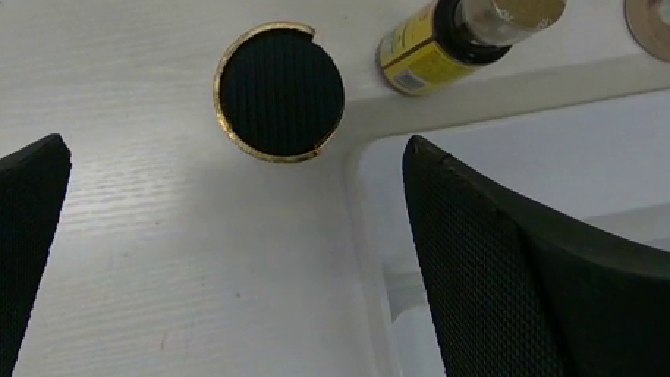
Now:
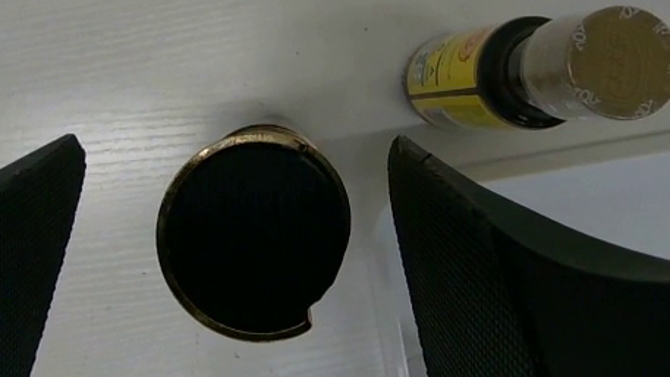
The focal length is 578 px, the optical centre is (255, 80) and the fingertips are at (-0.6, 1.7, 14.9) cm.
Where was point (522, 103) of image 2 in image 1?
[469, 44]
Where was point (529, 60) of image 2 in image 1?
[468, 3]
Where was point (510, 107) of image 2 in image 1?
[461, 49]
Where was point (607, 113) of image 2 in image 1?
[519, 27]
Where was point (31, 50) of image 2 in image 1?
[67, 34]
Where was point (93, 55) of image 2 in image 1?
[120, 37]
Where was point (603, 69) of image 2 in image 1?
out of view
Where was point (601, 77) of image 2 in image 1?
[513, 0]
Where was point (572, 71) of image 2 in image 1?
out of view
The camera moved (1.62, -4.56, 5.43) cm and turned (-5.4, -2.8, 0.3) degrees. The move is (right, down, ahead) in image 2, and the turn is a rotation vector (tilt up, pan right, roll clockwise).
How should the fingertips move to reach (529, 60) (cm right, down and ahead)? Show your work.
Same point in image 1: (468, 3)
Lens distortion: small
Corrected for the turn = (468, 3) rotated by (5.4, 2.8, -0.3) degrees = (504, -57)
Disparity in y = -57 − 60 = -117 px
Pixels from centre = -57 − 80 = -137 px
Depth = (focal length × move down − pixels from centre × move ahead) / disparity = (578 × (-4.56) − (-137) × 5.43) / (-117) = (-2635.68 − (-743.91)) / (-117) = -1891.77 / (-117) = 16.2 cm
Right of the camera = (x − centre x) × depth / focal length = (529 − 255) × 16.2 / 578 = 7.7 cm
Down from the camera = (y − centre y) × depth / focal length = (60 − 80) × 16.2 / 578 = -0.6 cm
Offset = (right, down, depth) − fingertips = (7.7, -0.6, 16.2) − (-0.6, 1.7, 14.9) = (8.3, -2.3, 1.3) cm
Would closing now pinch that exact spot? no
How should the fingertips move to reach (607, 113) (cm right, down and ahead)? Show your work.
Same point in image 1: (519, 27)
Lens distortion: small
Corrected for the turn = (519, 27) rotated by (5.4, 2.8, -0.3) degrees = (557, -32)
Disparity in y = -32 − 113 = -145 px
Pixels from centre = -32 − 80 = -112 px
Depth = (focal length × move down − pixels from centre × move ahead) / disparity = (578 × (-4.56) − (-112) × 5.43) / (-145) = (-2635.68 − (-608.16)) / (-145) = -2027.52 / (-145) = 14.0 cm
Right of the camera = (x − centre x) × depth / focal length = (607 − 255) × 14.0 / 578 = 8.5 cm
Down from the camera = (y − centre y) × depth / focal length = (113 − 80) × 14.0 / 578 = 0.8 cm
Offset = (right, down, depth) − fingertips = (8.5, 0.8, 14.0) − (-0.6, 1.7, 14.9) = (9.1, -0.9, -0.9) cm
Would closing now pinch that exact spot? no
